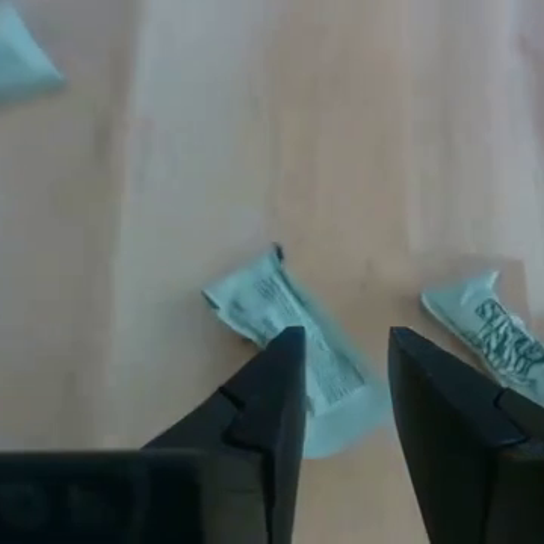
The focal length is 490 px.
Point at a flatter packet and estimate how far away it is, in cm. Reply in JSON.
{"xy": [259, 301], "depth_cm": 13.8}
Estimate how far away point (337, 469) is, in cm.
13.9
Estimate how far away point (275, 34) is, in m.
0.168
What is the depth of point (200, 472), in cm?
3.6
